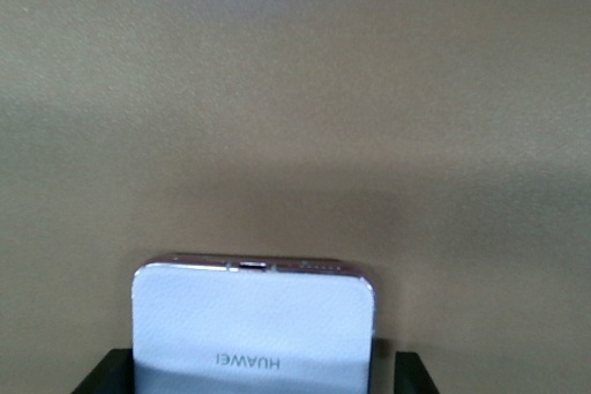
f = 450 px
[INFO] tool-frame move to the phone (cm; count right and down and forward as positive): -0.4, -1.7, -2.4
